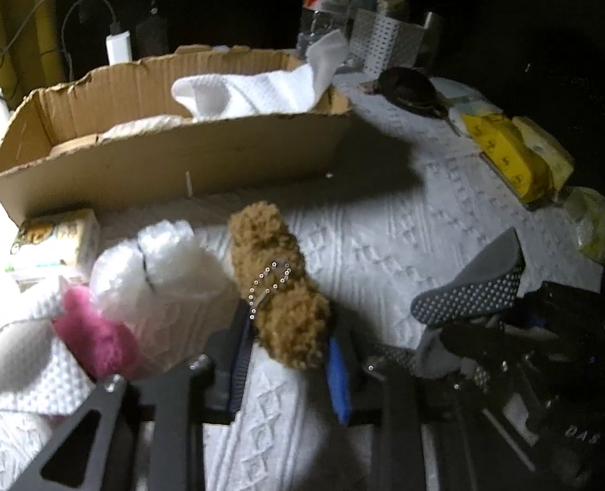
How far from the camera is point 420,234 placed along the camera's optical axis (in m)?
0.215

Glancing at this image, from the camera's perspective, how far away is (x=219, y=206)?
19.2cm

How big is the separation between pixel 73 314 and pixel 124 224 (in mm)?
88

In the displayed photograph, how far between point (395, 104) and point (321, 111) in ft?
0.662

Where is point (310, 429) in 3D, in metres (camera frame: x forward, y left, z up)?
(0.122, -0.005, -0.093)

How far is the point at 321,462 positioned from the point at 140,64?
1.040ft

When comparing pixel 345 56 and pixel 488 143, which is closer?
pixel 345 56

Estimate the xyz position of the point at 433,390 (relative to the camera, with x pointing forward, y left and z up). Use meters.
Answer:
(0.068, -0.038, -0.041)

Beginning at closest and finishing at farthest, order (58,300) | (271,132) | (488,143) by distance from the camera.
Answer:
(58,300), (271,132), (488,143)

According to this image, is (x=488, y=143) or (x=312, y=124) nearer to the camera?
(x=312, y=124)

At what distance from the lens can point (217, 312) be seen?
0.150m

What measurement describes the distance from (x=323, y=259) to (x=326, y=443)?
0.112m

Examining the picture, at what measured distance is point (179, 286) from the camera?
0.395ft

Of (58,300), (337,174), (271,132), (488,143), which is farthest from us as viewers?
(488,143)

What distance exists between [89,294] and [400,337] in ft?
0.563

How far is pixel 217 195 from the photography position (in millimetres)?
198

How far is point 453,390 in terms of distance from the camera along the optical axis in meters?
0.065

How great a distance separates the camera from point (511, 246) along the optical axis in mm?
110

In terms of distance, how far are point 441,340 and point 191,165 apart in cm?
17.5

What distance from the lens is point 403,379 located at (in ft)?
0.231

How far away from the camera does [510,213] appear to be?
0.865 feet

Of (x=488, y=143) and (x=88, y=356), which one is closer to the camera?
(x=88, y=356)

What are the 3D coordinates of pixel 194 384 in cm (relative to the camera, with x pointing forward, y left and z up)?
(6.8, 2.9, -3.8)
